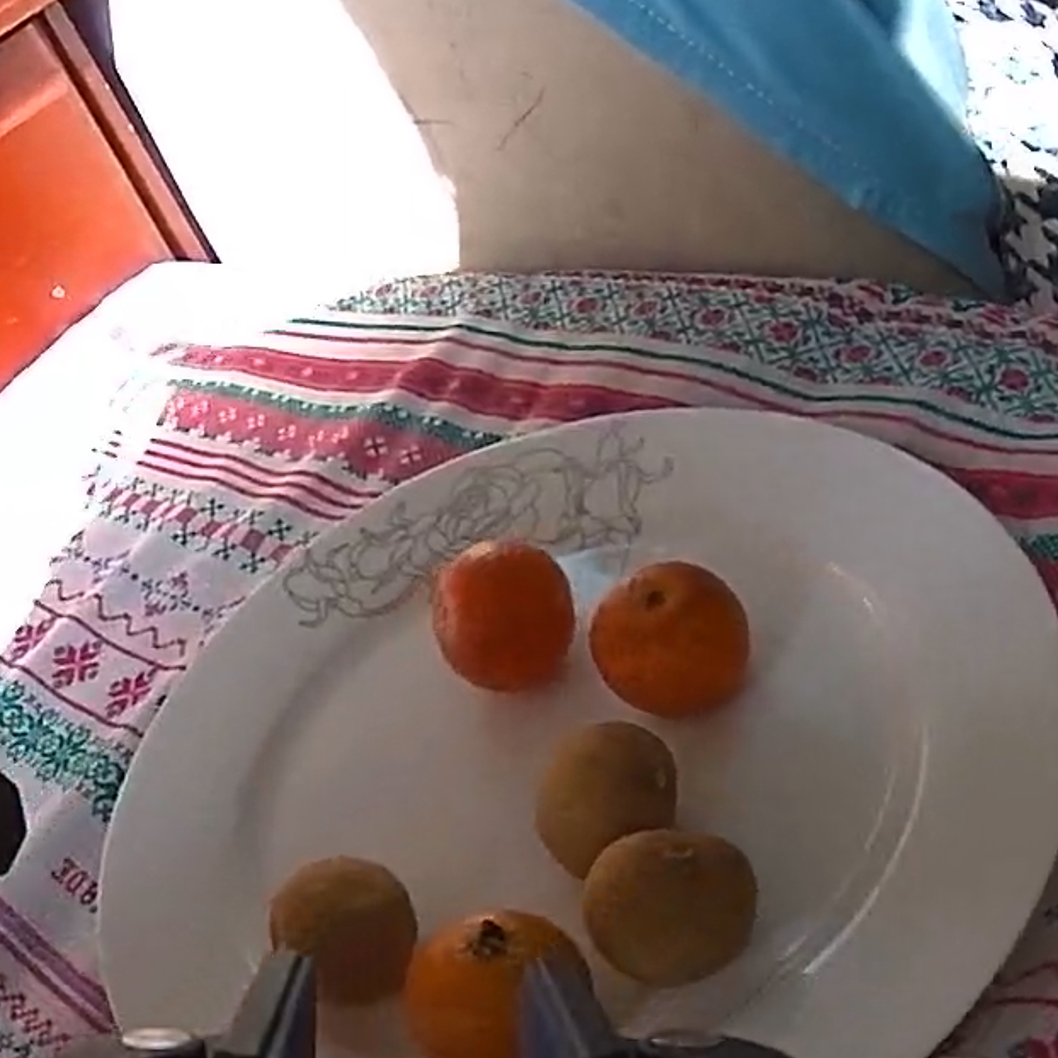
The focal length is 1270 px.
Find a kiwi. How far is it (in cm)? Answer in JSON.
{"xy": [672, 905], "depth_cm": 19.6}
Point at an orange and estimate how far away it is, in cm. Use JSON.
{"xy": [502, 597], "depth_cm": 26.0}
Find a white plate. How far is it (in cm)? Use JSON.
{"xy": [890, 774], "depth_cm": 21.8}
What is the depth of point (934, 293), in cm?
31.9
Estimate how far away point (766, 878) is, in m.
0.217
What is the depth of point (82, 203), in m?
0.468
